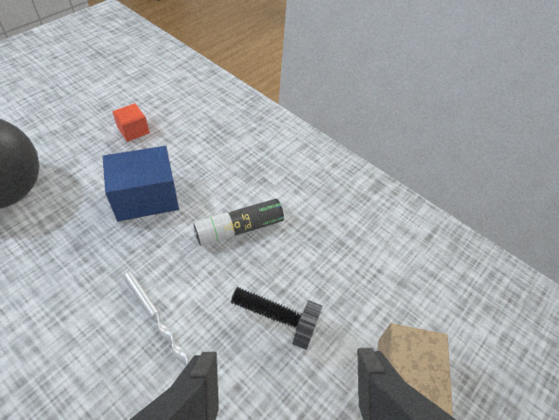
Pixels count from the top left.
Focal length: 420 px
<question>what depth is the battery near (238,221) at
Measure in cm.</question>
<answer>30.3 centimeters</answer>
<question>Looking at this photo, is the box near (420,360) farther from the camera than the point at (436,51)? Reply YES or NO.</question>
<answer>NO</answer>
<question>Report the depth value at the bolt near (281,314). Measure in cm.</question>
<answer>26.0 centimeters</answer>
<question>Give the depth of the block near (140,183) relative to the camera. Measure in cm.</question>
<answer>29.5 centimeters</answer>
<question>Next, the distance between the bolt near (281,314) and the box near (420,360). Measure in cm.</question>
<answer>8.4 centimeters</answer>
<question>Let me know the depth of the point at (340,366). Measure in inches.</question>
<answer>10.4 inches</answer>
